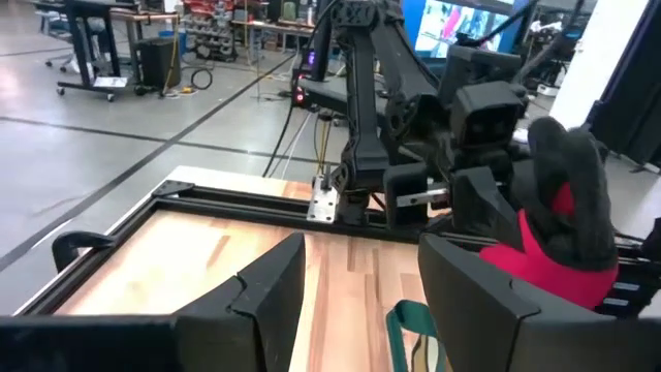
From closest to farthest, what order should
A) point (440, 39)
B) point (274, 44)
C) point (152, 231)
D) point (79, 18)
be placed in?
point (152, 231)
point (440, 39)
point (79, 18)
point (274, 44)

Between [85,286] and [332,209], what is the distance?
1.327 feet

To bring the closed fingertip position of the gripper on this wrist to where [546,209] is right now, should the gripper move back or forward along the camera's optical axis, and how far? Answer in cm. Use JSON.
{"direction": "forward", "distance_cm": 12.3}

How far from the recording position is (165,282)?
47.4 centimetres

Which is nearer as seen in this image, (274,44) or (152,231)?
(152,231)

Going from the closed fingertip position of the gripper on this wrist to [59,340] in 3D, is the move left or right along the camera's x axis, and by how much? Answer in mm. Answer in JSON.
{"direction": "left", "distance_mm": 39}

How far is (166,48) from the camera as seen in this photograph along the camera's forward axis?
14.226 feet

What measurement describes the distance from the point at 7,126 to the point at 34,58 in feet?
8.16

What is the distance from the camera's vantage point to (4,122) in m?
3.03

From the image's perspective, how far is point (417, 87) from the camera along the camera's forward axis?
423mm

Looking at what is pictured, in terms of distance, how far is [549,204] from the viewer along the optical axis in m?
0.23

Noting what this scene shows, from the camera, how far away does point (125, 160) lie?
8.840 feet

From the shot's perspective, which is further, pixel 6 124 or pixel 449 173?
pixel 6 124

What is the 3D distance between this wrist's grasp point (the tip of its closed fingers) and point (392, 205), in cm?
19.1

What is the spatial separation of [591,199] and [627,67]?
0.40 m

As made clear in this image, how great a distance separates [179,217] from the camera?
24.15 inches

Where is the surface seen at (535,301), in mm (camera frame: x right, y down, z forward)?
(38, 21, 63)

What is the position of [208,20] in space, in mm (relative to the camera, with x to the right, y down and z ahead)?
(-2040, -2748, 5402)

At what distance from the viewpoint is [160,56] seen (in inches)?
169.27

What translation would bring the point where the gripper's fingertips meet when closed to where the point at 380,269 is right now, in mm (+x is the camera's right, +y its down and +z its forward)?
(68, 114, 447)

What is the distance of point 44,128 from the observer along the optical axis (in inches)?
119.21

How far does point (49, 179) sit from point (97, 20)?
2.55 metres

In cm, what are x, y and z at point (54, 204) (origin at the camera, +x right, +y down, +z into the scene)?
(-176.9, 9.5, 209.5)

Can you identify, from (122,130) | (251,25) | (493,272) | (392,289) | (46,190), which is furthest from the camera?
(251,25)

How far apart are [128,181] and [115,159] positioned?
0.42m

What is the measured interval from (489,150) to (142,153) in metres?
3.11
